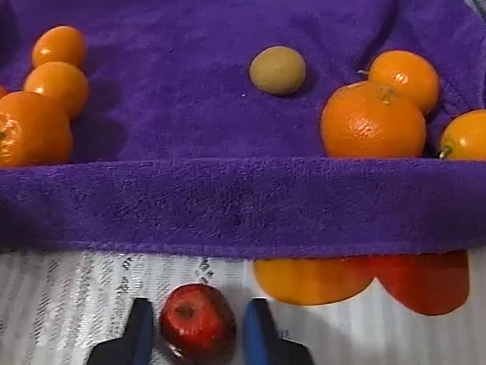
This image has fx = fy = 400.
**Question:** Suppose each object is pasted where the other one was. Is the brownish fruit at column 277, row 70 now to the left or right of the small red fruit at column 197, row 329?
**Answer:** left

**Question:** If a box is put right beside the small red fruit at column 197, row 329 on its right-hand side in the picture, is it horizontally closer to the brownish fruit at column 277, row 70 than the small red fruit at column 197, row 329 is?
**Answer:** yes

